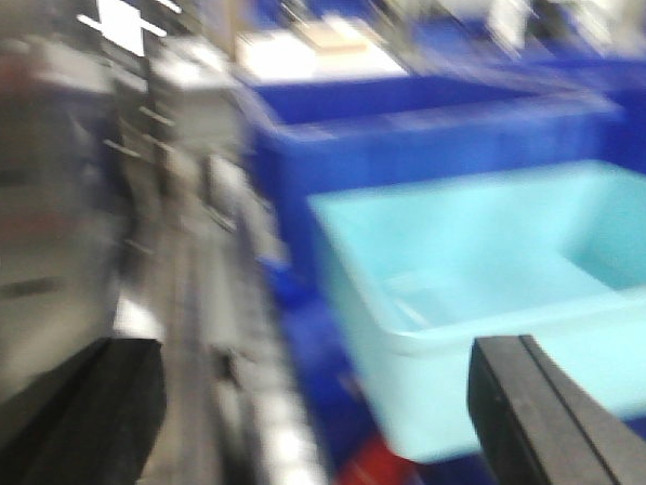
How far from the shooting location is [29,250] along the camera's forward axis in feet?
0.76

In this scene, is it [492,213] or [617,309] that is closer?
[617,309]

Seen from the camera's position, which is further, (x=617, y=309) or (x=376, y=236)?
(x=376, y=236)

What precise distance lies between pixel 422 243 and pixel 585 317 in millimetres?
238

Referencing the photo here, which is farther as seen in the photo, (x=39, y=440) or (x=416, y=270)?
(x=416, y=270)

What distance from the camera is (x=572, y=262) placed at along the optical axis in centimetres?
58.7

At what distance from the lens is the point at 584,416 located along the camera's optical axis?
0.287ft

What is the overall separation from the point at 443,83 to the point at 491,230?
0.37 meters

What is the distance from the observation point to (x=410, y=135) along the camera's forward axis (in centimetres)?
49.9

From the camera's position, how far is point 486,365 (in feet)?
0.34

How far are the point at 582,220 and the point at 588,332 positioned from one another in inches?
10.92

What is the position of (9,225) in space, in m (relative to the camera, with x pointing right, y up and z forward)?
(-0.130, 0.007, 0.219)

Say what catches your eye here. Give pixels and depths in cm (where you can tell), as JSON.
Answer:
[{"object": "blue bin", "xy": [485, 273], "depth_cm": 56.9}, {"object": "tub", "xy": [431, 120]}, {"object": "metal rack", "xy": [41, 198]}]

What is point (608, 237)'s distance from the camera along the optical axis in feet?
1.86

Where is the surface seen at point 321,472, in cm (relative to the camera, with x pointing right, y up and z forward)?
(-0.1, -16.5, 39.4)

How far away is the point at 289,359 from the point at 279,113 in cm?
42.4

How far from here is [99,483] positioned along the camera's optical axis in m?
0.08

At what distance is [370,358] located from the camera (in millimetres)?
370
